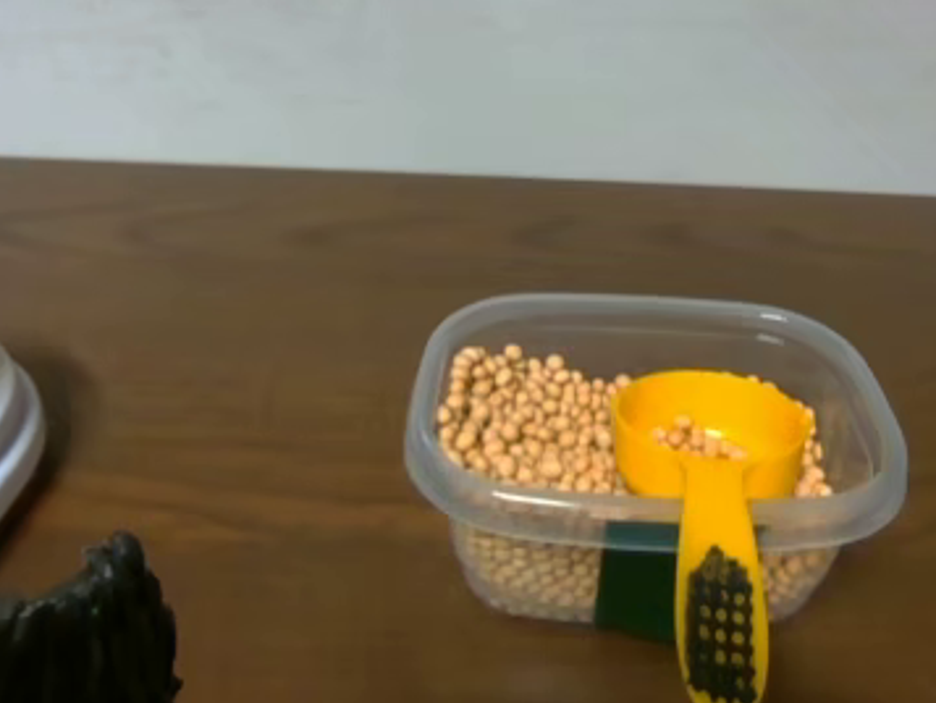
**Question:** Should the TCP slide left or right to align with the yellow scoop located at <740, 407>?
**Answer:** right

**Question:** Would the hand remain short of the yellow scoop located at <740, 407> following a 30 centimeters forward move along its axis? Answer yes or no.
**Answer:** no

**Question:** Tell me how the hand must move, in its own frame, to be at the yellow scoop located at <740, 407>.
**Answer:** 6.3 centimeters to the right / 9.1 centimeters down / 19.9 centimeters forward

